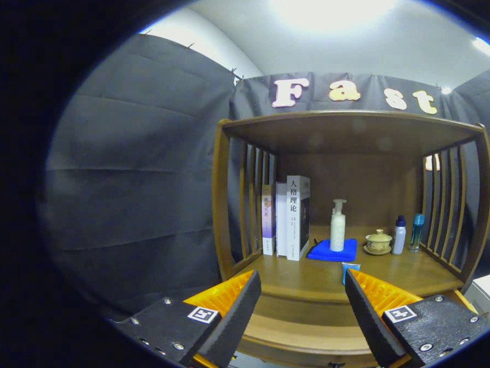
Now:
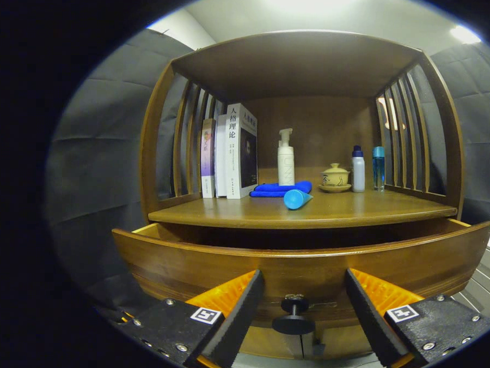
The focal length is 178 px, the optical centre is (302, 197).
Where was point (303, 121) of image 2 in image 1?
[353, 180]
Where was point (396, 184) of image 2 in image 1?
[428, 247]
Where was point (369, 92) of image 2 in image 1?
[418, 153]
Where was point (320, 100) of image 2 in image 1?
[370, 159]
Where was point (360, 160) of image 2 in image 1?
[402, 229]
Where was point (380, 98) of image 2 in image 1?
[428, 163]
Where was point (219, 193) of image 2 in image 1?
[279, 253]
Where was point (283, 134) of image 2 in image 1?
[337, 204]
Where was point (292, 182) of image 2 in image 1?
[341, 246]
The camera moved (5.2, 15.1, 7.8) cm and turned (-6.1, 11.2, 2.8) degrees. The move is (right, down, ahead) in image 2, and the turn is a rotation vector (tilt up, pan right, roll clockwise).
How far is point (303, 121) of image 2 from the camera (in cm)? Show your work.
Match in image 1: (353, 180)
Lens distortion: too large to triangulate
Depth: about 53.3 cm
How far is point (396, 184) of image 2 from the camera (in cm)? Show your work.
Match in image 1: (428, 247)
Lens distortion: too large to triangulate
Depth: about 45.5 cm
